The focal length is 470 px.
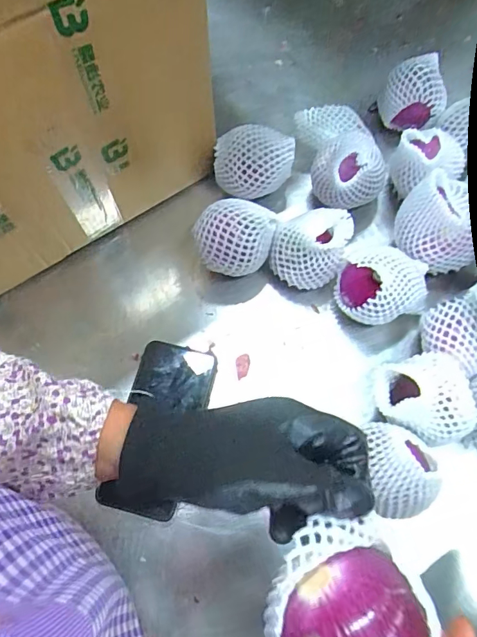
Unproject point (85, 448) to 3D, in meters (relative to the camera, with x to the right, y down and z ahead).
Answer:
(-0.086, 0.073, 0.265)

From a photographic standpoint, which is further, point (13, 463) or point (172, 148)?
point (172, 148)

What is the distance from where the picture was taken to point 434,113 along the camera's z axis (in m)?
0.561

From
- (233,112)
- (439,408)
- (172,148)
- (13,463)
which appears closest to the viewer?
(13,463)

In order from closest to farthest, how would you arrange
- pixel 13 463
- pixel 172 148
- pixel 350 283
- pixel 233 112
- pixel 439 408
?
pixel 13 463 < pixel 439 408 < pixel 350 283 < pixel 172 148 < pixel 233 112

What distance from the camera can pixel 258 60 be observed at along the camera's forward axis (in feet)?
2.100

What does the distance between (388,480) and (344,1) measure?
2.158 feet

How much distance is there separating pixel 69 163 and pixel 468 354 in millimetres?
407

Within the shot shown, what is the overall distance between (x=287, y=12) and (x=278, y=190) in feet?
0.947

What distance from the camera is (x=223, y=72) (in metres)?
0.640

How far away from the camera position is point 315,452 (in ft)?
0.878

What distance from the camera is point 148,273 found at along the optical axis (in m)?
0.553

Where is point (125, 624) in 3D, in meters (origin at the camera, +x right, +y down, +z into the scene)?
(-0.067, 0.182, 0.279)

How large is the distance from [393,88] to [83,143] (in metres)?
0.366

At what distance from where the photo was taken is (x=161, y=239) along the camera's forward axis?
1.865 feet

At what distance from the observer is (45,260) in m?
0.530

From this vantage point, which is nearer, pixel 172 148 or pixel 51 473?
pixel 51 473

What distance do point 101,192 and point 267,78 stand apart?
0.303m

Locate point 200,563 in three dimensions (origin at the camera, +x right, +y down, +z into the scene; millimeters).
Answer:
(-35, 226, 433)

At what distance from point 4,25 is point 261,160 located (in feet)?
0.904

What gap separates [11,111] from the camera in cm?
36.4

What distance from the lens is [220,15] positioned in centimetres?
68.1

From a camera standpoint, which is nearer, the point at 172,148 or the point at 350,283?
the point at 350,283
